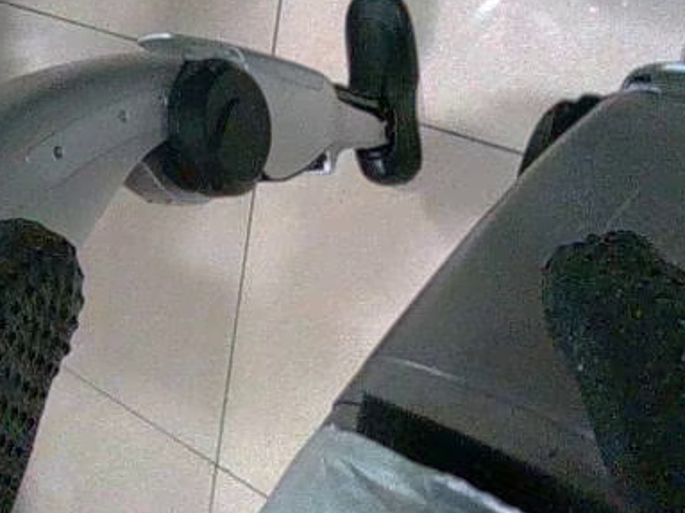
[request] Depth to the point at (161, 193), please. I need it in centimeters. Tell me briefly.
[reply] It's 39.9 cm away.
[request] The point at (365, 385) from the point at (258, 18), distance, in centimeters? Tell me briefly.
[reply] Around 64.9 cm, point to point.
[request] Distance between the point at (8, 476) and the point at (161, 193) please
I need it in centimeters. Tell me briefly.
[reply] Approximately 33.4 cm.
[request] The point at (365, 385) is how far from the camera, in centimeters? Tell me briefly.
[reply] About 15.4 cm.
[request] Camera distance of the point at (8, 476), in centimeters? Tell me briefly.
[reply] I'd say 7.7 cm.
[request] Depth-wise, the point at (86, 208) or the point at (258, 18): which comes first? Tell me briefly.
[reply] The point at (86, 208), I think.
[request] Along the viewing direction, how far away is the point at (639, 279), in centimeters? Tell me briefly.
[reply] 9.0 cm.
